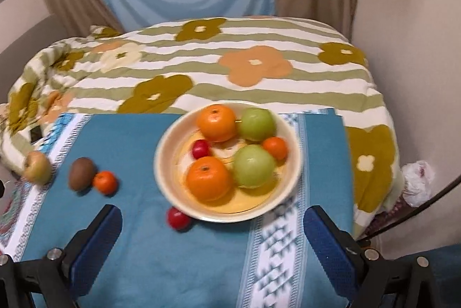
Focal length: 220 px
If I tell you to grab whichever is farther left in the image, which do you take, the pale fruit located at (37,171) or the green apple located at (252,163)?
the pale fruit

If this image were shown on a transparent display and viewed from its back, is the pale fruit located at (37,171) to the right or left of the green apple located at (252,163)?
right

